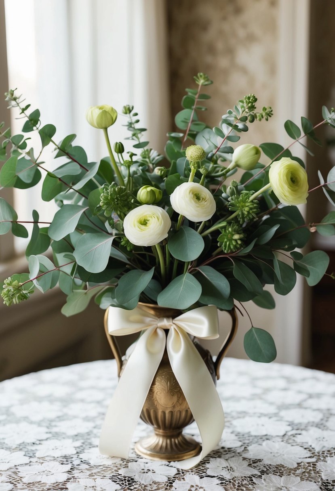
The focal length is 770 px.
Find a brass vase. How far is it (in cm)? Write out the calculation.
Location: (170, 397)
Opposite edges: (163, 459), (178, 311)
Apparent size = √((178 − 163)² + (459 − 311)²) = 149 px
True size ≈ 19.9 cm
Distance = focal length × true size ÷ apparent size = 770 × 19.9 ÷ 149 = 102.8 cm
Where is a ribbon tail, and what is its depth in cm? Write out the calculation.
Location: (196, 393)
Opposite edges: (177, 327), (211, 450)
Apparent size = √((211 − 177)² + (450 − 327)²) = 128 px
True size ≈ 16.6 cm
Distance = focal length × true size ÷ apparent size = 770 × 16.6 ÷ 128 = 99.9 cm
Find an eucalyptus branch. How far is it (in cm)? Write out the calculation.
Location: (283, 150)
Opposite edges: (244, 184), (325, 119)
Apparent size = √((325 − 244)² + (184 − 119)²) = 104 px
True size ≈ 13.0 cm
Distance = focal length × true size ÷ apparent size = 770 × 13.0 ÷ 104 = 96.2 cm
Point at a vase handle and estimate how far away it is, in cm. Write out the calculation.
Location: (227, 341)
Opposite edges: (216, 377), (236, 311)
Apparent size = √((236 − 216)² + (377 − 311)²) = 69 px
True size ≈ 9.3 cm
Distance = focal length × true size ÷ apparent size = 770 × 9.3 ÷ 69 = 103.8 cm
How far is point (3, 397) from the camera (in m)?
1.236
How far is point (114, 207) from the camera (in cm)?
92.0
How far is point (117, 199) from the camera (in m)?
0.919
